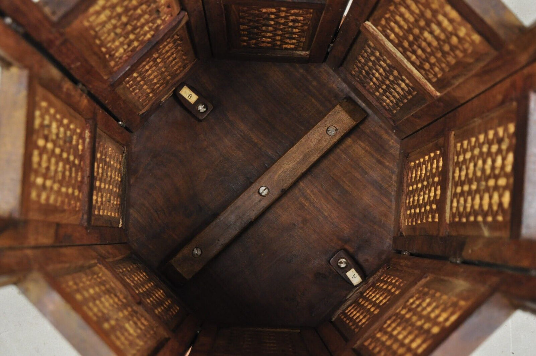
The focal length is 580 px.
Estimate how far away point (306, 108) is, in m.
0.62
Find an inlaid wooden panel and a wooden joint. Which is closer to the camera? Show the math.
Inlaid wooden panel: pixel (56, 161), depth ≈ 44.5 cm
Wooden joint: pixel (269, 189), depth ≈ 58.8 cm
Compare the depths: 44.5 < 58.8
Closer to the camera: inlaid wooden panel
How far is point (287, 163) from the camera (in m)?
0.59
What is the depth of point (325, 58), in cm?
60.4
